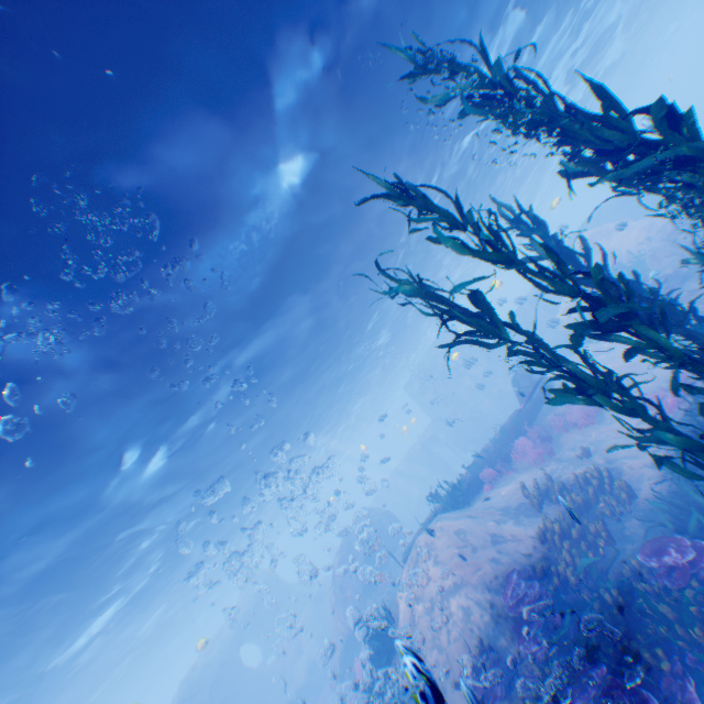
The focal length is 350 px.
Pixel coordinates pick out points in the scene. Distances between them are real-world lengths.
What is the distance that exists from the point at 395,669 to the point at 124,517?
11359 mm

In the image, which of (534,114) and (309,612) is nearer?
(534,114)

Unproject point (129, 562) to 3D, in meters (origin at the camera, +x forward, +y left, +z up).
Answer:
(17.12, 10.84, -10.25)

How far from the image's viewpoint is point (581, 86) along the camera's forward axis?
2634 cm

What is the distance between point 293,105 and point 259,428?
15353 millimetres

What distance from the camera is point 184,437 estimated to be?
45.1 ft

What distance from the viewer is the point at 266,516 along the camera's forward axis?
120 feet

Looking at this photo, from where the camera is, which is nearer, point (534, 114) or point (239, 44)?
point (534, 114)

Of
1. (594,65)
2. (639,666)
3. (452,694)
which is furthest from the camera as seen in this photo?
(594,65)

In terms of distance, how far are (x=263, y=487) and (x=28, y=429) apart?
862 inches

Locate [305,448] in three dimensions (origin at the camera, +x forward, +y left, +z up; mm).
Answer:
(30641, 4069, -8378)

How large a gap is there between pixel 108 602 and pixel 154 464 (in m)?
11.2

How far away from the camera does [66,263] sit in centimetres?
655

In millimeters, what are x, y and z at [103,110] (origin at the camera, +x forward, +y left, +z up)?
(5570, 3925, 3821)

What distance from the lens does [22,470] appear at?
28.7ft

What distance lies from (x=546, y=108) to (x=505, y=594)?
982cm

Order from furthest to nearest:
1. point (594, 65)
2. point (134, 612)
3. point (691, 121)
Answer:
point (594, 65), point (134, 612), point (691, 121)

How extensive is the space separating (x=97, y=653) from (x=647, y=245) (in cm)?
3968

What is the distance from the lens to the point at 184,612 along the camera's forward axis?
34500mm

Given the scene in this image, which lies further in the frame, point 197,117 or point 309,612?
point 309,612

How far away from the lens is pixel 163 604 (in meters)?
26.8

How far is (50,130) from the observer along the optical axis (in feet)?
17.2

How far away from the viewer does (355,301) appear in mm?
18641
